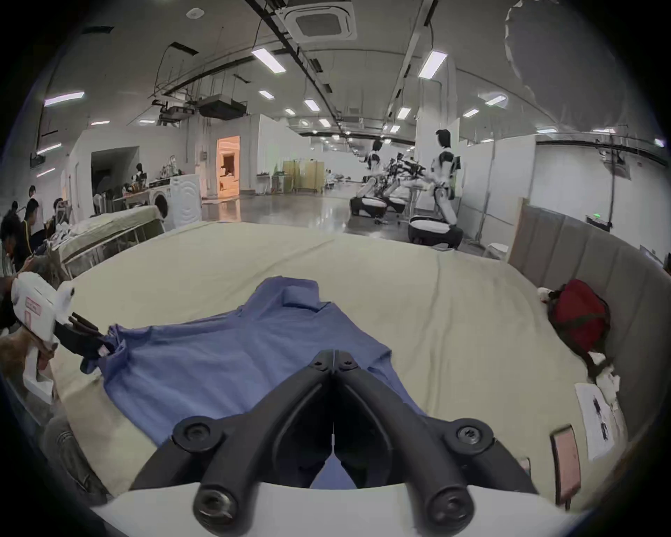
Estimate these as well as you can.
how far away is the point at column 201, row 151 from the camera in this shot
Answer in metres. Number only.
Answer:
5.47
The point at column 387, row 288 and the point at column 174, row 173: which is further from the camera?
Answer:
point at column 174, row 173
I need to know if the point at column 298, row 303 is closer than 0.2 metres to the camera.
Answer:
no
